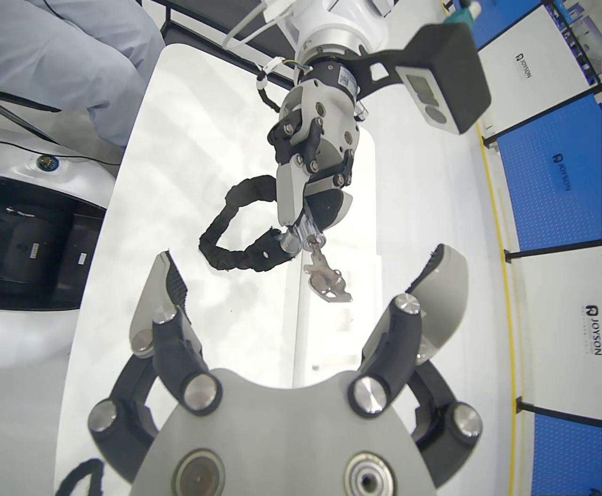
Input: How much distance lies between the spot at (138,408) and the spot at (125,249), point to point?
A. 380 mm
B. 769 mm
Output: A
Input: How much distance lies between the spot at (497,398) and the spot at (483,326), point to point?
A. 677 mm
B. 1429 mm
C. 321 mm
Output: A
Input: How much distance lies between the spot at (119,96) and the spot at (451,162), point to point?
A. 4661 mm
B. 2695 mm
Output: B
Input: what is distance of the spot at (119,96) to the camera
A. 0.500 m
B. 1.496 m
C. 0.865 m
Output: A
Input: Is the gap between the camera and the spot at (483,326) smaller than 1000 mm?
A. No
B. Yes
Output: A
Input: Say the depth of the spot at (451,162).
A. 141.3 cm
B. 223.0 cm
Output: B
